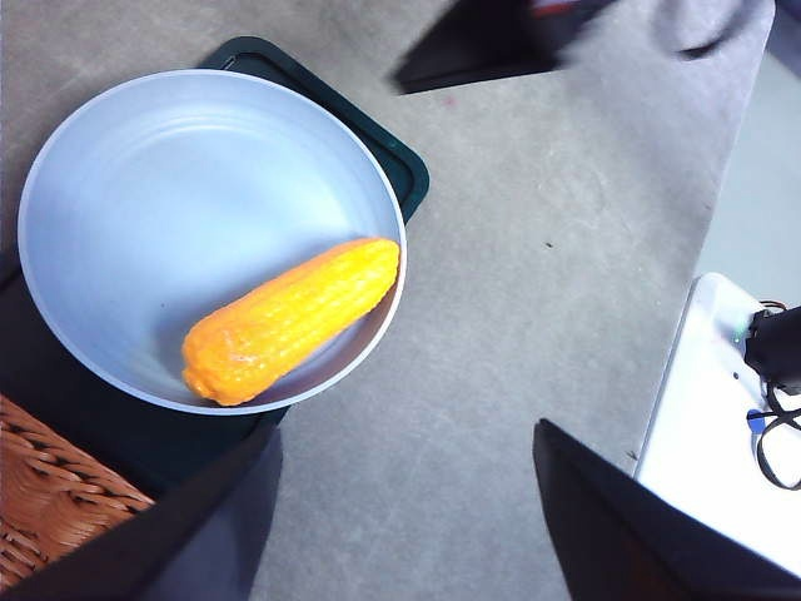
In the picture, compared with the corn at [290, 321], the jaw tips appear lower.
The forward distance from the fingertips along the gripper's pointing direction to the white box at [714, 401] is 0.29 m.
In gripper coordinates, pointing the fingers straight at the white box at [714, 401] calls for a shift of 0.24 m to the right and 0.16 m down.
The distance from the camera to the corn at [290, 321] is 0.28 m.
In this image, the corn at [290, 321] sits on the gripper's left.
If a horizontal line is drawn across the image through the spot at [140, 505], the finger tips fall above it.
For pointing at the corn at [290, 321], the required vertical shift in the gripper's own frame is down.
